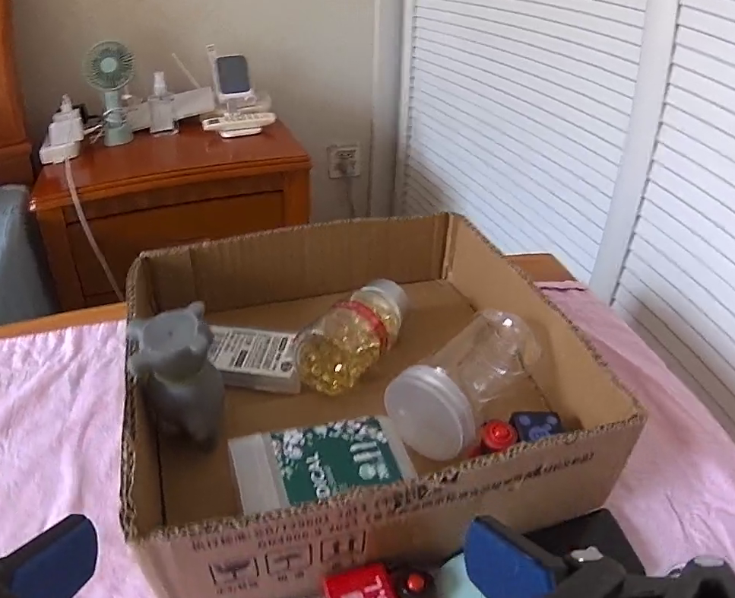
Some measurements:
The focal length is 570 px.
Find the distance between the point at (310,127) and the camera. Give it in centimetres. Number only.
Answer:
132.5
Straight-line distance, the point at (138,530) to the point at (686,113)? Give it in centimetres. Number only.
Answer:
65.5
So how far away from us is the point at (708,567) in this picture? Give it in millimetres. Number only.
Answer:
83
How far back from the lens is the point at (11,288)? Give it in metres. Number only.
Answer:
0.700
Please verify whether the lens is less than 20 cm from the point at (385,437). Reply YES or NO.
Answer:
NO
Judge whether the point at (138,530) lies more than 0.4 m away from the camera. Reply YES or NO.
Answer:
NO
